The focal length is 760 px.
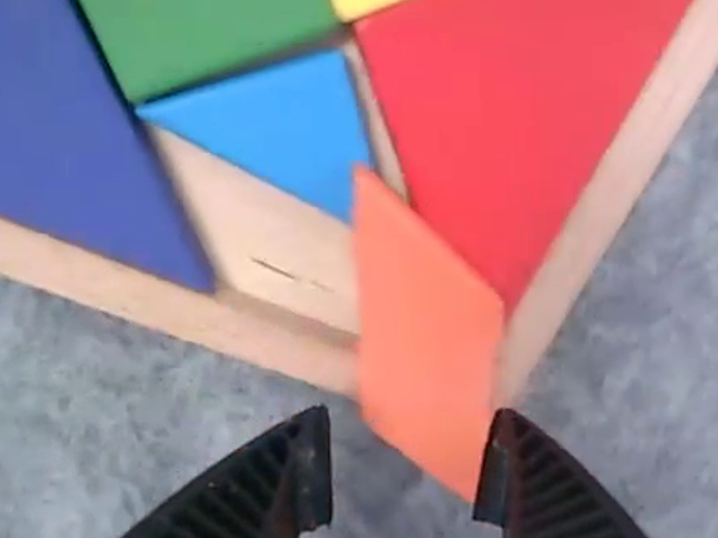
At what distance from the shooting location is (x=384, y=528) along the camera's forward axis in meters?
0.168

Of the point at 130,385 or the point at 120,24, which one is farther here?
the point at 130,385

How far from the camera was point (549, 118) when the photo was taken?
13.1 cm

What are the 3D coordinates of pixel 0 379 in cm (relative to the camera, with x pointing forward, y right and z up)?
(14.7, -6.8, -2.1)

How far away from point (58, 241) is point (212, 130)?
0.106ft

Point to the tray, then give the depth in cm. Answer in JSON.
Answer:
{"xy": [54, 259], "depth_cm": 13.1}

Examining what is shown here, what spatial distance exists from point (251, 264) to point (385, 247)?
2.6 cm

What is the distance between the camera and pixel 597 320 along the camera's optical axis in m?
0.156

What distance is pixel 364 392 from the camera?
5.78 inches

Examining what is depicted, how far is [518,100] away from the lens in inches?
5.10

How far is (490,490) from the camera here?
11.9 centimetres

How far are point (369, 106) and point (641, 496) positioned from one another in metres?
0.112

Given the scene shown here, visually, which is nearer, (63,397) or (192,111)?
(192,111)

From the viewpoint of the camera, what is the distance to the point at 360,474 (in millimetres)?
163

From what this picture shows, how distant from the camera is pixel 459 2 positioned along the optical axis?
12.3 centimetres

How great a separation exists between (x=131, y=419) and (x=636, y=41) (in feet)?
0.386

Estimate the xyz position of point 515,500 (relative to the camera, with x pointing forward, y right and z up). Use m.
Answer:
(0.106, 0.022, -0.033)
